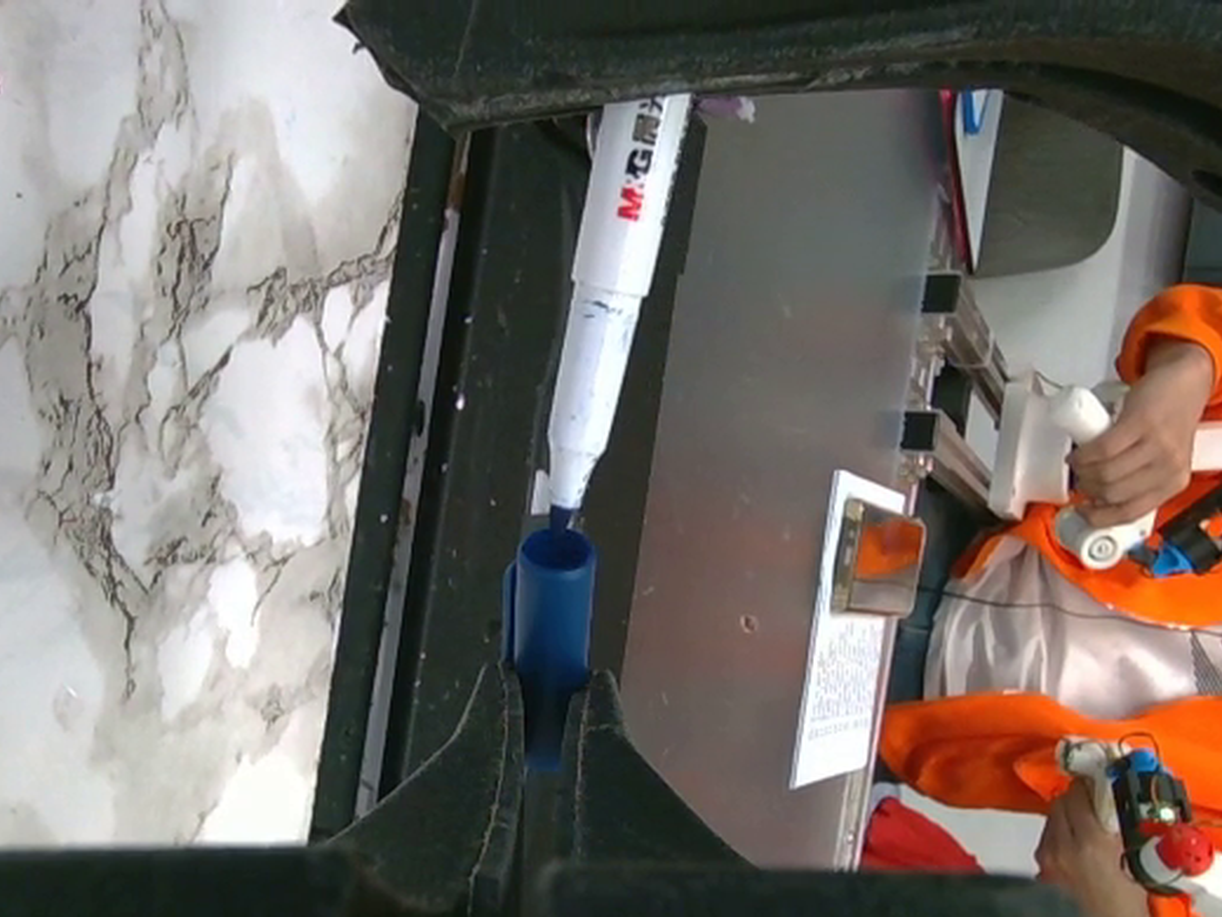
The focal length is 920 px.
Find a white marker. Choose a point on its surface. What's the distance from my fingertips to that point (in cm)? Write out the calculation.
Where the fingertips would meet: pixel (556, 692), depth ≈ 14.9 cm
White marker: pixel (640, 142), depth ≈ 10.5 cm
Forward = object depth - fingertip depth = 10.5 - 14.9 = -4.4 cm
Right of the fingertips ≈ 1.1 cm
Down from the fingertips ≈ -6.8 cm
Straight-line distance = √(forward² + right² + down²) = √((-4.4)² + 1.1² + (-6.8)²) = 8.2 cm
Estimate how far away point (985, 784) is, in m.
1.124
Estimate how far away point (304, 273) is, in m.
0.234
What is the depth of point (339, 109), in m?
0.236
